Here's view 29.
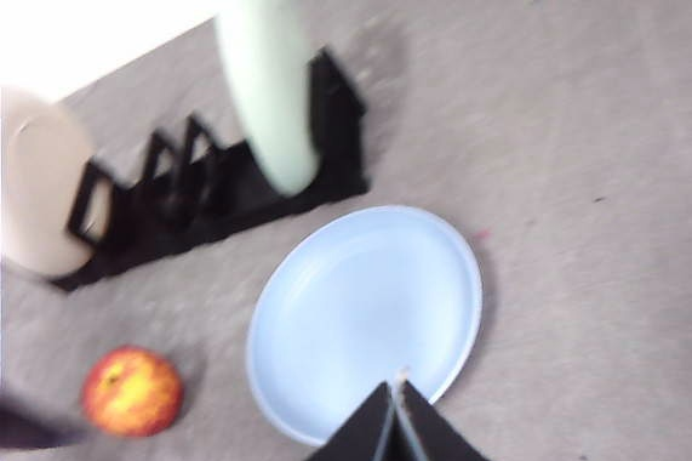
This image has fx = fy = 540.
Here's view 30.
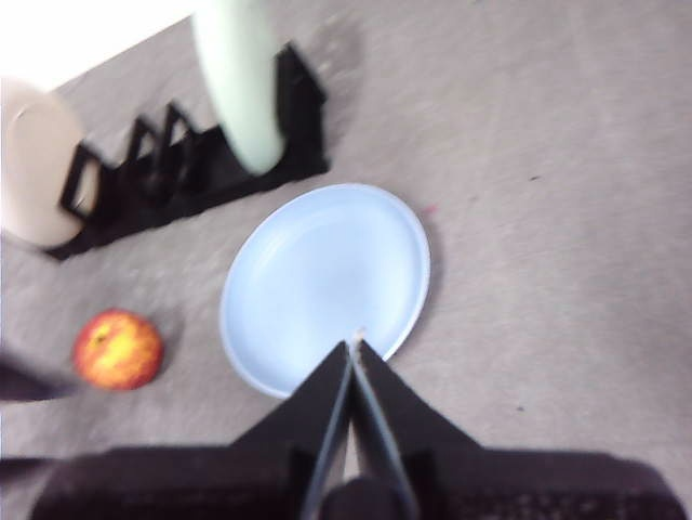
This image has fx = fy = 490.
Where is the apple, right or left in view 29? left
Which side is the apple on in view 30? left
